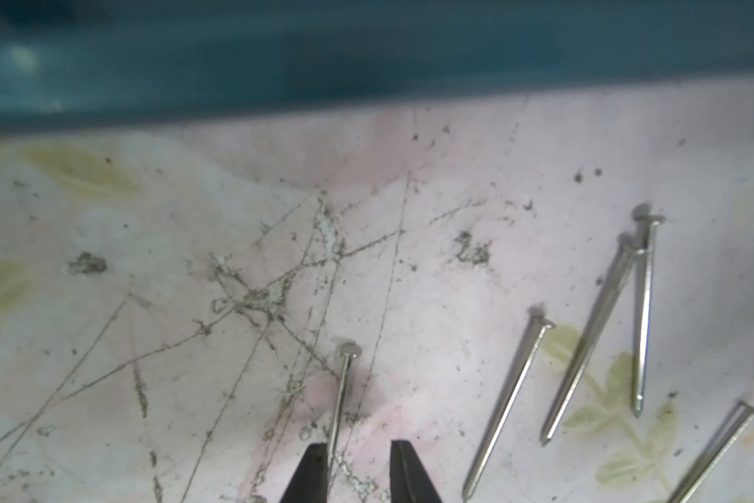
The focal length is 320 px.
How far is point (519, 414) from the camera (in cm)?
11.9
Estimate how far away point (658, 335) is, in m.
0.117
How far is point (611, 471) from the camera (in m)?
0.132
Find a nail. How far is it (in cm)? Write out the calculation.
Location: (538, 325)
Opposite edges: (465, 482), (544, 317)
Apparent size = sqrt((544 - 465)**2 + (482 - 317)**2) = 183 px
Real size ~ 6.7 cm
Depth = focal length * real size / apparent size = 320 * 6.7 / 183 = 11.7 cm
